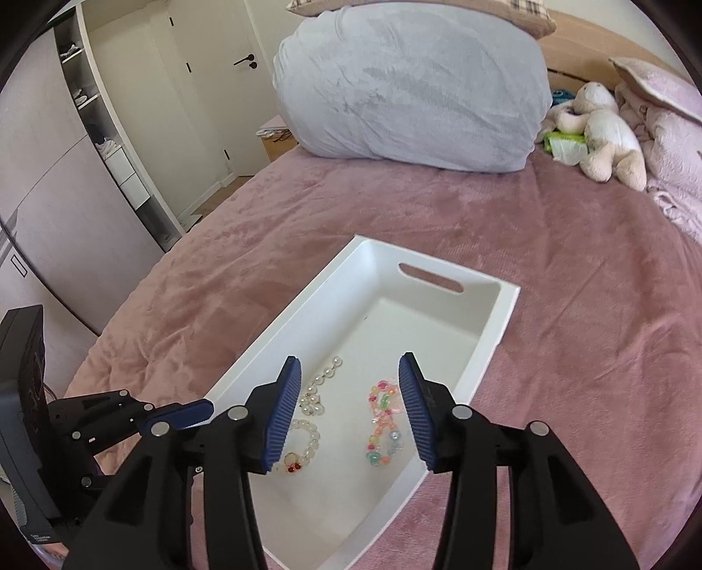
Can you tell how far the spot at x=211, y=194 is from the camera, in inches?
Looks like 83.1 inches.
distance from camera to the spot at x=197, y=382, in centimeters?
I'd say 30.7 centimeters.
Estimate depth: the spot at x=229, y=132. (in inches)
70.7 inches, roughly.
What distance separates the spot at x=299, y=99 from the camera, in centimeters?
45.8 centimeters, roughly.
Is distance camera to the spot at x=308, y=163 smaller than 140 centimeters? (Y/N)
Y
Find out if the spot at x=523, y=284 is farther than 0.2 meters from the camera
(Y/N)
Y
